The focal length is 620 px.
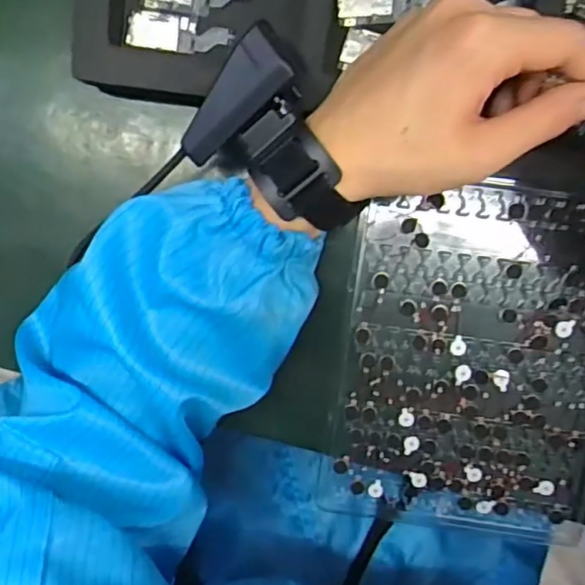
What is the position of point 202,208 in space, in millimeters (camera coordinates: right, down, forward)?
(-44, -40, 305)

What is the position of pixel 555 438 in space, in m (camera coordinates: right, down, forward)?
(0.167, 0.094, 0.387)

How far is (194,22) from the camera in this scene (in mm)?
357

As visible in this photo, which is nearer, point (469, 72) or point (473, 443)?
point (469, 72)

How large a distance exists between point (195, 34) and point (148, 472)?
245 millimetres

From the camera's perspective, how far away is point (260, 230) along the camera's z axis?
29.8 cm

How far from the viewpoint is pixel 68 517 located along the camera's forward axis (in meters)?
0.273

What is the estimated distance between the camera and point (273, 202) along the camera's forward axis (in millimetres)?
296

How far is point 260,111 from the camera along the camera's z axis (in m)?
0.308

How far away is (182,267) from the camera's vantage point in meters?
0.305

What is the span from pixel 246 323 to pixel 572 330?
20.2 cm

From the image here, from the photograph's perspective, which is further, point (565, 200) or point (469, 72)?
point (565, 200)

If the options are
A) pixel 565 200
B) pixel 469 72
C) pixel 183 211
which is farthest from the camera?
pixel 565 200

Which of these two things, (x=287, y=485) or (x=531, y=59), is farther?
(x=287, y=485)

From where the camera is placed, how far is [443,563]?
478 millimetres

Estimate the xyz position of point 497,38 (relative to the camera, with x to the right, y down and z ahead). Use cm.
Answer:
(8.3, -10.2, 26.4)

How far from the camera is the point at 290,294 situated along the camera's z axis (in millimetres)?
318

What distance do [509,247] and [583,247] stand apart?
1.63 inches

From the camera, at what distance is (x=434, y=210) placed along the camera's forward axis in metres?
0.368

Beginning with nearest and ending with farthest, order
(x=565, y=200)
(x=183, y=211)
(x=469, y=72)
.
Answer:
(x=469, y=72), (x=183, y=211), (x=565, y=200)

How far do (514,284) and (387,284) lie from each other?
2.99 inches

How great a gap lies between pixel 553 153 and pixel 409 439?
187 millimetres

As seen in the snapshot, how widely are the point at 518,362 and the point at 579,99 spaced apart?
161mm
